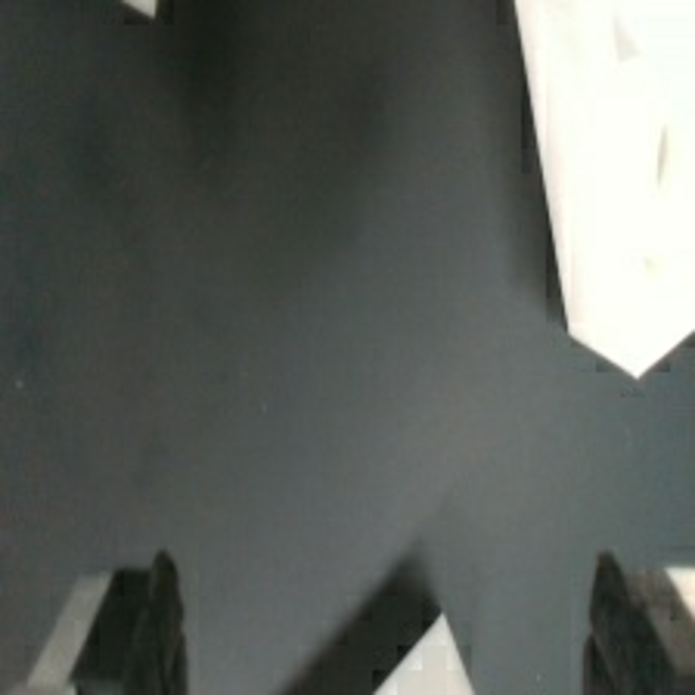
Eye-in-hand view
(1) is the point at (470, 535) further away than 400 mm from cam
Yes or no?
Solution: no
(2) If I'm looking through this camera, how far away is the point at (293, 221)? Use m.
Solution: 0.144 m
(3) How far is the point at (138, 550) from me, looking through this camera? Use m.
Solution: 0.149 m
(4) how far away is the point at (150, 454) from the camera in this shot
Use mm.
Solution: 146 mm
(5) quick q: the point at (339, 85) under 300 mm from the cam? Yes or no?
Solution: yes
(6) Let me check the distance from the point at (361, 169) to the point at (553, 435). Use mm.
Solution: 84 mm
